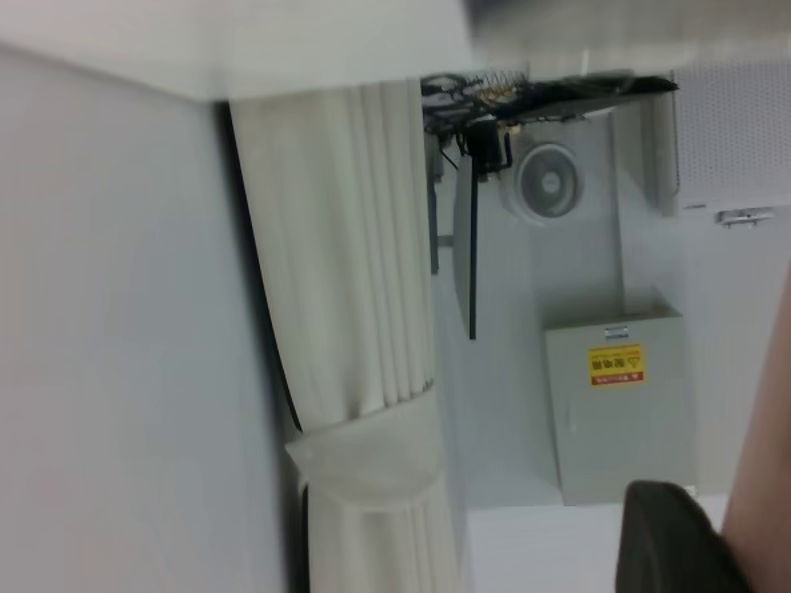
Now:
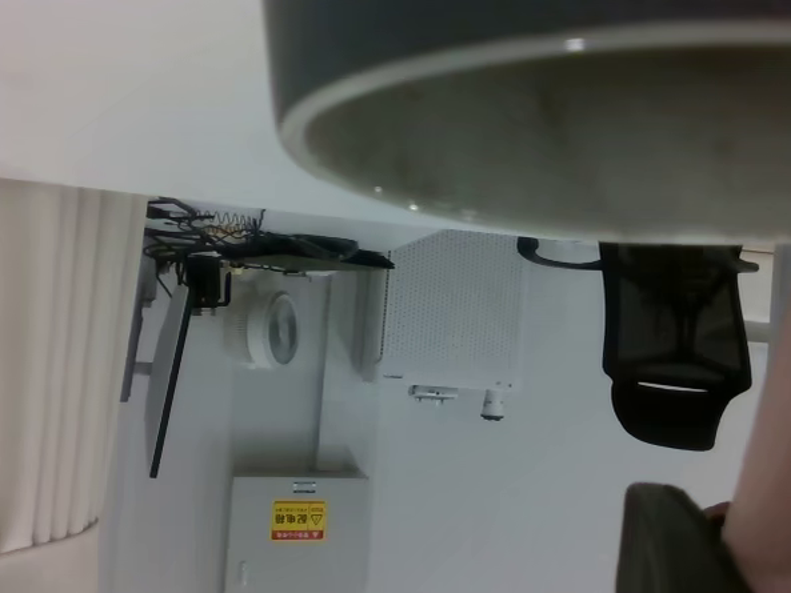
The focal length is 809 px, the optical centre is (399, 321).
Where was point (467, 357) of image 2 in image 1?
[780, 170]
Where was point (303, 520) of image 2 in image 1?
[620, 364]
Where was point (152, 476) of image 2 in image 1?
[471, 338]
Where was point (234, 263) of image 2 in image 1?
[510, 122]
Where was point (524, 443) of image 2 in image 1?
out of view
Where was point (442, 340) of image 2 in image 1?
[747, 156]
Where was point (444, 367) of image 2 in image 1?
[754, 185]
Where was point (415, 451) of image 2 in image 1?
[732, 280]
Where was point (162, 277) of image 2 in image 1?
[445, 152]
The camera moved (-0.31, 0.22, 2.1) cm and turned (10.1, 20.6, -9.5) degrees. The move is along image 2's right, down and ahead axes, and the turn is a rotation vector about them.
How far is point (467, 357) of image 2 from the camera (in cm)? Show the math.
In image 1: (780, 170)
Lens distortion: small
With the camera's turn undone = (780, 170) rotated by (-10.1, -20.6, 9.5) degrees = (469, 358)
Disparity in x = 469 - 467 = 2 px, too small to triangulate
Depth ~ 226.8 cm
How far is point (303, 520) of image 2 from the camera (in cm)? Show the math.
In image 1: (620, 364)
Lens distortion: small
With the camera's turn undone = (620, 364) rotated by (-10.1, -20.6, 9.5) degrees = (304, 519)
Disparity in x = 304 - 303 = 1 px, too small to triangulate
Depth ~ 218.2 cm
